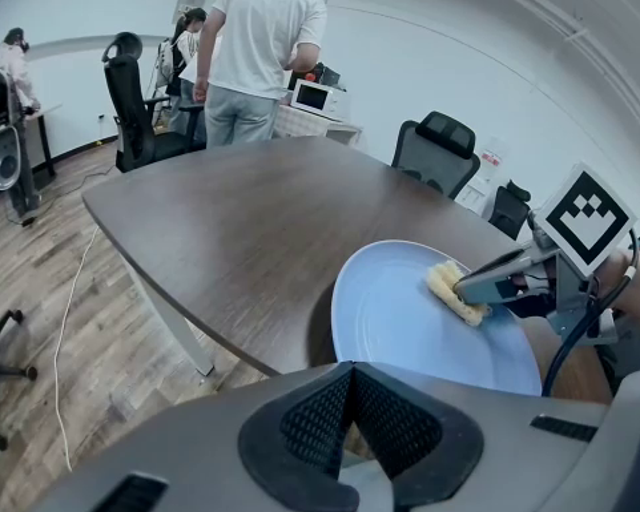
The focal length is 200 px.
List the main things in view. A table, a plate, a sponge, office chairs, a microwave, several people and gripper parts are in view.
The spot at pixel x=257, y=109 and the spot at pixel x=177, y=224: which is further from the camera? the spot at pixel x=257, y=109
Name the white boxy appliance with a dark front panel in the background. a microwave
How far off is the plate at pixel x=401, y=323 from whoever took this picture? 18.5 centimetres
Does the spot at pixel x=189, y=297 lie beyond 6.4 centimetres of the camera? yep
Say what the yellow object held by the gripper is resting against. the blue plate
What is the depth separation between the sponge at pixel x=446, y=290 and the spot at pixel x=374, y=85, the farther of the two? 190.8 centimetres
